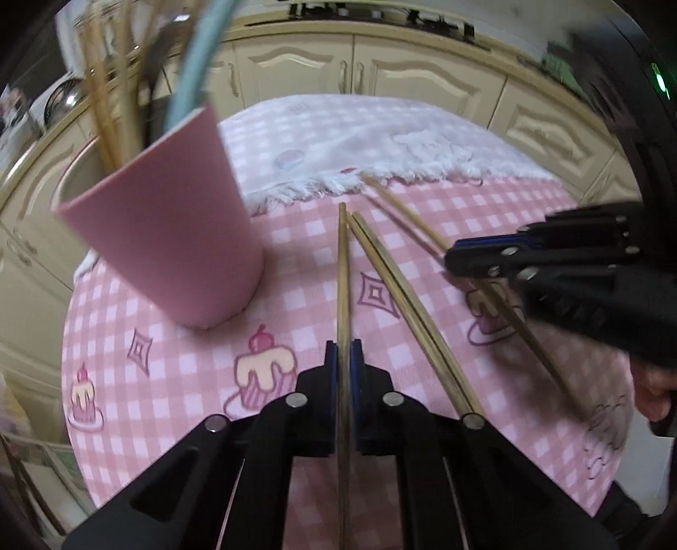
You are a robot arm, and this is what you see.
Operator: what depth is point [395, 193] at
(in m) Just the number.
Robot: 0.19
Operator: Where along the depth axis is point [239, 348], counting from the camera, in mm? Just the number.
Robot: 136
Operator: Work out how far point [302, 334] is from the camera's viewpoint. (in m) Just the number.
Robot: 0.14
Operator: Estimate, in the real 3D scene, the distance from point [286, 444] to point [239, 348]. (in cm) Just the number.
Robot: 9
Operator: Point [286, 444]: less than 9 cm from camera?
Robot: yes
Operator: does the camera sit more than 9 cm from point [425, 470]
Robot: no
